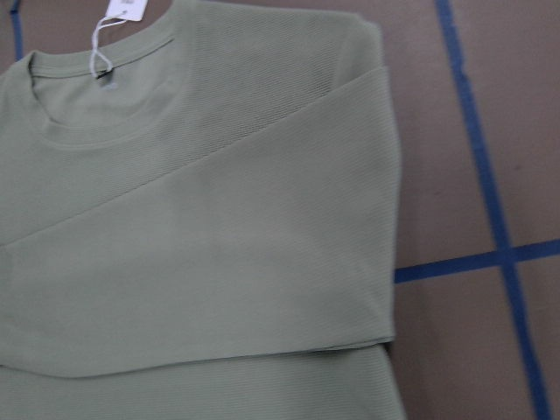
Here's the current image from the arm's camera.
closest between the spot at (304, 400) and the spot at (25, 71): the spot at (304, 400)
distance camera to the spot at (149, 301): 13.0in
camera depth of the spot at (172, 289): 12.8in
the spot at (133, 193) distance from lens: 13.8in
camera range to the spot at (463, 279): 11.1in
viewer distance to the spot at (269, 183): 12.6in
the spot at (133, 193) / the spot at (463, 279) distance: 10.7in
